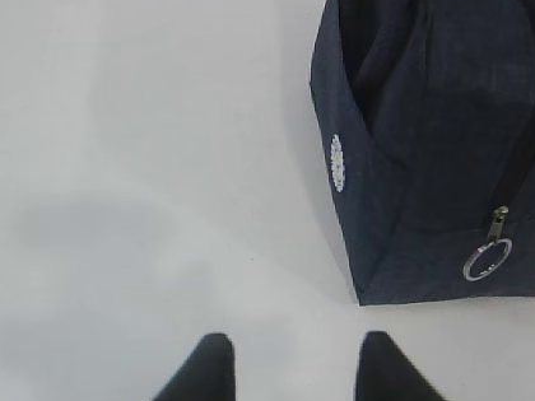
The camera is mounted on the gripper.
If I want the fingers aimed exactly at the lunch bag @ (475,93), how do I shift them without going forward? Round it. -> 8 cm right, 2 cm up
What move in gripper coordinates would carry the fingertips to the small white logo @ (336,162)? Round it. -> 3 cm right, 4 cm down, 27 cm forward
